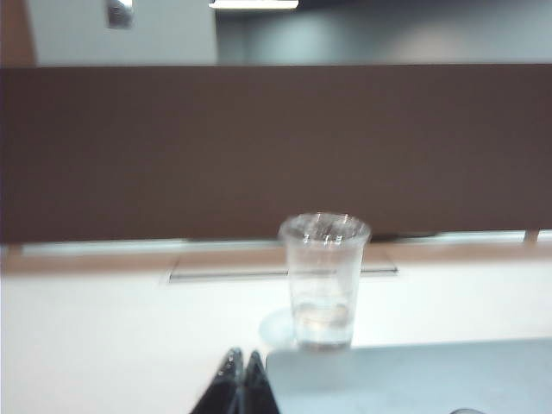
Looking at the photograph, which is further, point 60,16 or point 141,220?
point 60,16

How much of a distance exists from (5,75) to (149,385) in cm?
56.6

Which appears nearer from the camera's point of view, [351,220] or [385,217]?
[351,220]

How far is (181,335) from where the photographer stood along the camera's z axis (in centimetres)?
47.3

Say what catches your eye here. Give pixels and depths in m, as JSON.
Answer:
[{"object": "ringed cup", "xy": [323, 280], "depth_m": 0.391}]

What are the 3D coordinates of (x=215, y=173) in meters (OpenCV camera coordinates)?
(-0.123, -0.062, 0.705)

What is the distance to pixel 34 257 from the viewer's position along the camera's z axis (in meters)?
0.722

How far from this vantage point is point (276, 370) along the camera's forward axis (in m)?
0.383

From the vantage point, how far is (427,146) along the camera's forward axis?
70.9 cm

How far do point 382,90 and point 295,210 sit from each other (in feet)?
0.853

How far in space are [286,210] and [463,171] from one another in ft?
1.096

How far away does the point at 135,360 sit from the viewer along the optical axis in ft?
1.407

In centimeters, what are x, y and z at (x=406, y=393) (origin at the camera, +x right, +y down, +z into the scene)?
(10.9, 16.5, 34.9)

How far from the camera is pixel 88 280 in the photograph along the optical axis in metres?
0.625

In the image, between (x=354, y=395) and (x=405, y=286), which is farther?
(x=405, y=286)

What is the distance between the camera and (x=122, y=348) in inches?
17.74

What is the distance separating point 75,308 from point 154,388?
224 mm

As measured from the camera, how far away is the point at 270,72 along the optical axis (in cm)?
65.8
